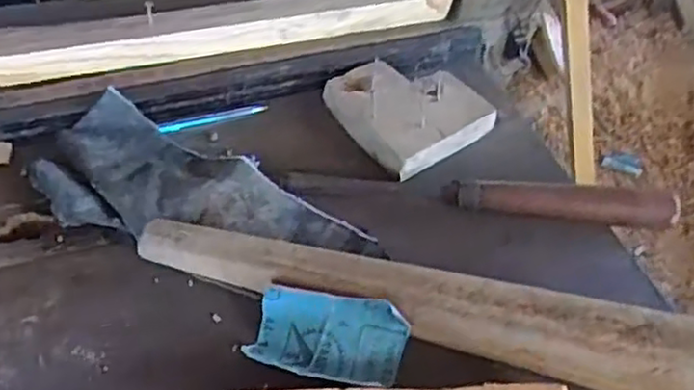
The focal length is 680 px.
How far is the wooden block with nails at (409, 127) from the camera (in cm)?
58.5
